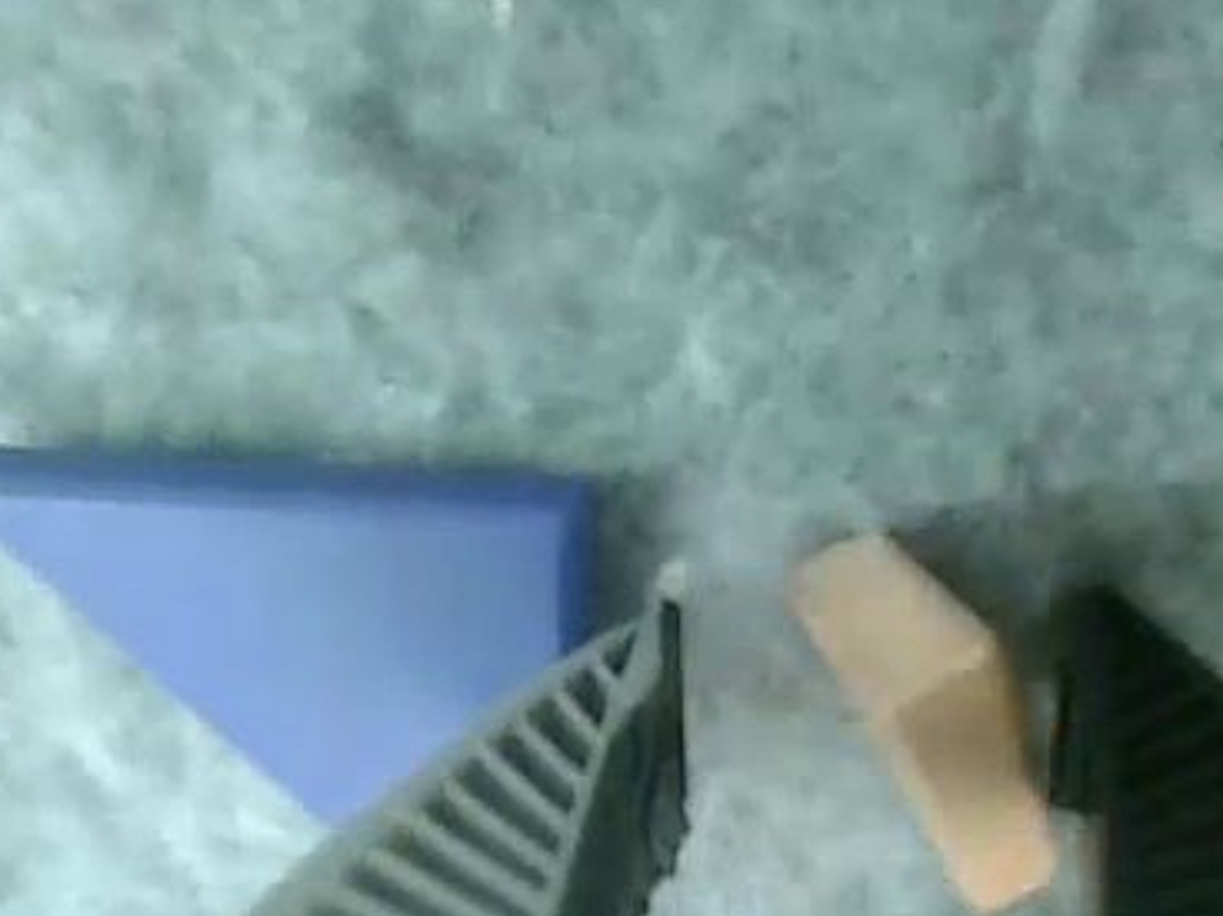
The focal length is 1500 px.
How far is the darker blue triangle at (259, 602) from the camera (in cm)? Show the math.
True span ≈ 2.7 cm
Opposite edges: (249, 759), (269, 453)
Apparent span = √((269 − 249)² + (759 − 453)²) = 307 px
Distance from the camera = focal length × true span / apparent span = 1500 × 2.7 / 307 = 13.2 cm
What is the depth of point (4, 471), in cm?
12.2
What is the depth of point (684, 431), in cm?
12.0
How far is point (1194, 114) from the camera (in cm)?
10.7
